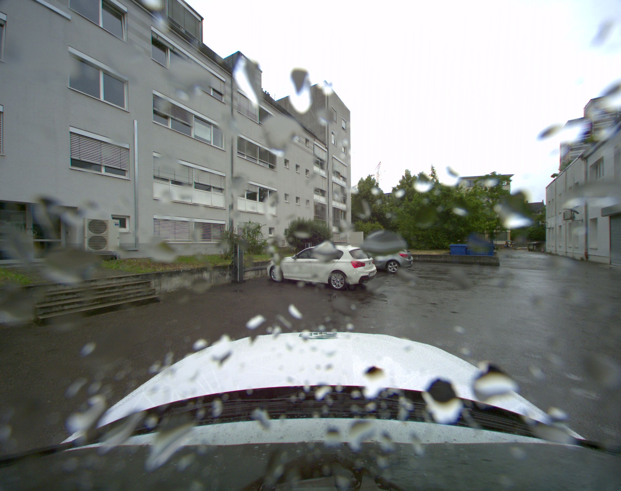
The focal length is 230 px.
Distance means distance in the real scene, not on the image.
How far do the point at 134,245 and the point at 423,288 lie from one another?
41.0ft

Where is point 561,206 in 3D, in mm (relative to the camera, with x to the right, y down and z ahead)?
(27590, -4106, 25973)

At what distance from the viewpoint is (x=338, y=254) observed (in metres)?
7.82

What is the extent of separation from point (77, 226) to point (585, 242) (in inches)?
1304

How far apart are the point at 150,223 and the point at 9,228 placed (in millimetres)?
4464

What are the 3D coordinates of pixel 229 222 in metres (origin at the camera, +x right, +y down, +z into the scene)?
(-5.66, -1.42, 15.39)

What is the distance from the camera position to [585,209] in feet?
62.7

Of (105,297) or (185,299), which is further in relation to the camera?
(185,299)

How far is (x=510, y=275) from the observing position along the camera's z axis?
1055cm

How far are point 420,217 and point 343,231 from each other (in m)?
10.4

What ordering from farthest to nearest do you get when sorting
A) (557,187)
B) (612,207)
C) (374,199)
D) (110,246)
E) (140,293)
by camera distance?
(374,199)
(557,187)
(612,207)
(110,246)
(140,293)

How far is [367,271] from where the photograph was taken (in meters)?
7.50

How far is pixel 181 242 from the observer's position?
12.9 metres

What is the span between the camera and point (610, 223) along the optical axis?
15370 mm

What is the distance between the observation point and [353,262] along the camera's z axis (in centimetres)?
736

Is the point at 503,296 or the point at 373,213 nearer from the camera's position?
the point at 503,296

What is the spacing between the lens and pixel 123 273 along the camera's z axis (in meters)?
6.39

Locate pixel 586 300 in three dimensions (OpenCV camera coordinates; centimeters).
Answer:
(693, 143, 593)

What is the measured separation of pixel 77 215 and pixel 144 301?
6.84 m

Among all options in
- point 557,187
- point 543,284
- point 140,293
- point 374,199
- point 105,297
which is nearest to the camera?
point 105,297

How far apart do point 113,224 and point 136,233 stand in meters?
1.31

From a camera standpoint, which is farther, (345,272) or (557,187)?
(557,187)

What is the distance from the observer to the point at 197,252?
528 inches
